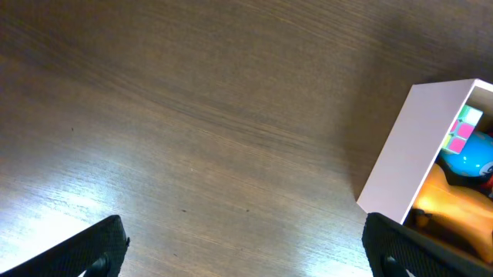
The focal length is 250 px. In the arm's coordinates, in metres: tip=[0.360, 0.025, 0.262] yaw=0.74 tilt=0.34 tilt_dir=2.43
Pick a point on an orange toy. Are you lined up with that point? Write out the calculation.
Orange toy: at (459, 207)
Going straight down, the gripper lands at: (255, 139)
Error right in the picture: about 0.252 m
Error up in the picture: about -0.072 m
Picture right, in the arm's axes = (cos(yaw), sin(yaw)) = (cos(0.74), sin(0.74)) = (0.738, 0.674)
Picture up, in the arm's axes = (-sin(yaw), cos(yaw)) = (-0.674, 0.738)
Move = error right * picture right + error up * picture up = 0.252 * (0.738, 0.674) + (-0.072) * (-0.674, 0.738) = (0.235, 0.117) m
Goal = tip + move = (0.360, 0.025) + (0.235, 0.117) = (0.595, 0.142) m
Distance to move = sqrt(0.235^2 + 0.117^2) = 0.263 m
Lined up (within 0.02 m)? 0.263 >= 0.02, so no
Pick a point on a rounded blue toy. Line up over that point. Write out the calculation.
Rounded blue toy: at (470, 162)
Going straight down, the gripper lands at: (255, 139)
Error right in the picture: about 0.268 m
Error up in the picture: about -0.018 m
Picture right, in the arm's axes = (cos(yaw), sin(yaw)) = (cos(0.74), sin(0.74)) = (0.738, 0.674)
Picture up, in the arm's axes = (-sin(yaw), cos(yaw)) = (-0.674, 0.738)
Move = error right * picture right + error up * picture up = 0.268 * (0.738, 0.674) + (-0.018) * (-0.674, 0.738) = (0.210, 0.167) m
Goal = tip + move = (0.360, 0.025) + (0.210, 0.167) = (0.570, 0.192) m
Distance to move = sqrt(0.210^2 + 0.167^2) = 0.268 m
Lined up before moving (within 0.02 m)? 0.268 >= 0.02, so no
